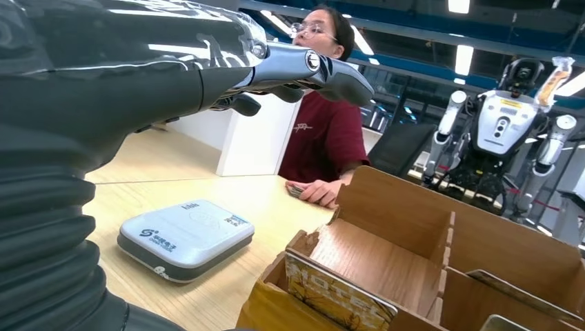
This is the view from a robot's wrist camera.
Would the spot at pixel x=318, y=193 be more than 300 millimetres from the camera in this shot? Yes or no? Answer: yes
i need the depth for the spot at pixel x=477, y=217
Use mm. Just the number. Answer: 236
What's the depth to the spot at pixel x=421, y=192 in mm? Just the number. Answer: 256
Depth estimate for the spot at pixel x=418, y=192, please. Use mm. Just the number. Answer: 257
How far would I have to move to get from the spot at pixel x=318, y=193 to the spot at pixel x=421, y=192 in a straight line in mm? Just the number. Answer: 306
